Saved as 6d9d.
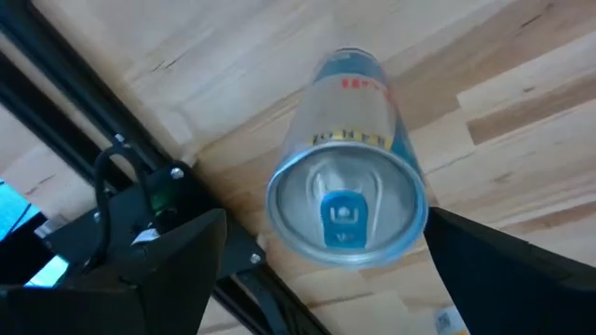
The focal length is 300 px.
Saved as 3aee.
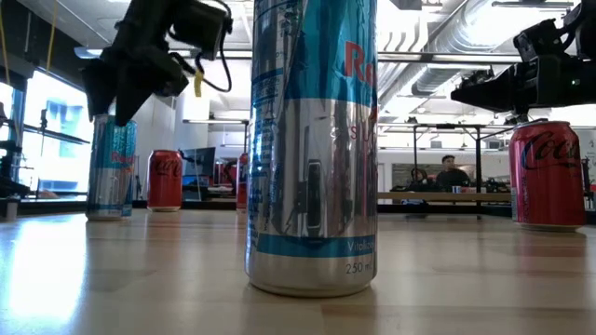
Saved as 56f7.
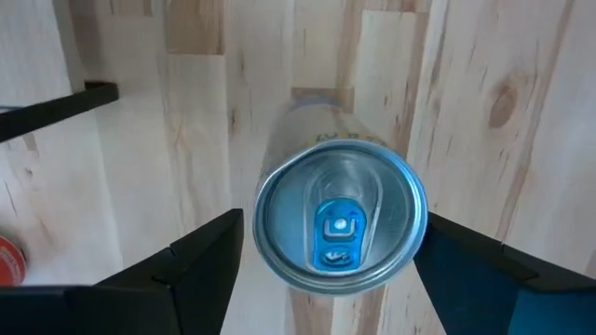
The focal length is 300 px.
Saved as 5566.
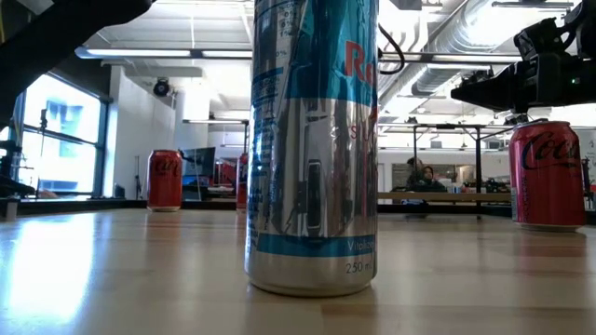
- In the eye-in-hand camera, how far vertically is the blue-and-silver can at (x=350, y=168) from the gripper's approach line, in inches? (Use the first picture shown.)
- 1.0 inches up.
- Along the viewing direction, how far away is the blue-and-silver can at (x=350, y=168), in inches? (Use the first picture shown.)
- ~3.7 inches.
